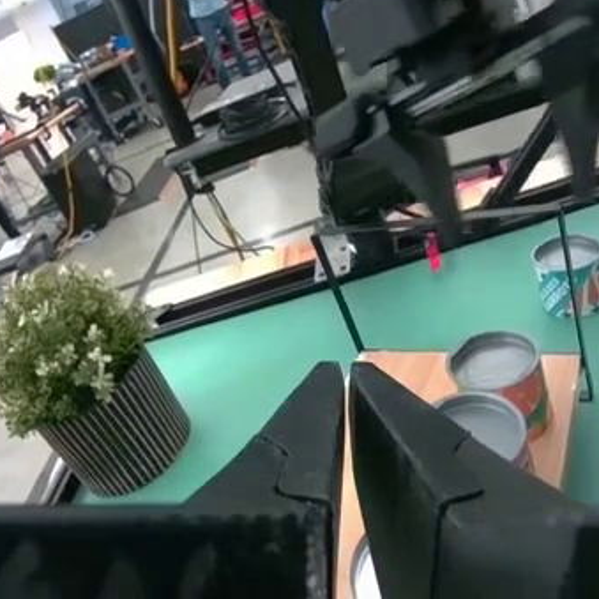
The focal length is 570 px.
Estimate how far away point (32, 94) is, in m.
4.887
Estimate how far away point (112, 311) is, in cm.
55.8
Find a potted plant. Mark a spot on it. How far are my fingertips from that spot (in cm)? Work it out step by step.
Where the fingertips would meet: at (346, 386), depth ≈ 11.0 cm
Potted plant: at (69, 380), depth ≈ 50.9 cm
Forward = object depth - fingertip depth = 50.9 - 11.0 = 39.9 cm
Right of the fingertips ≈ -20.9 cm
Down from the fingertips ≈ 6.5 cm
Distance = √(forward² + right² + down²) = √(39.9² + (-20.9)² + 6.5²) = 45.5 cm
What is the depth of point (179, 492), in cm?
56.0
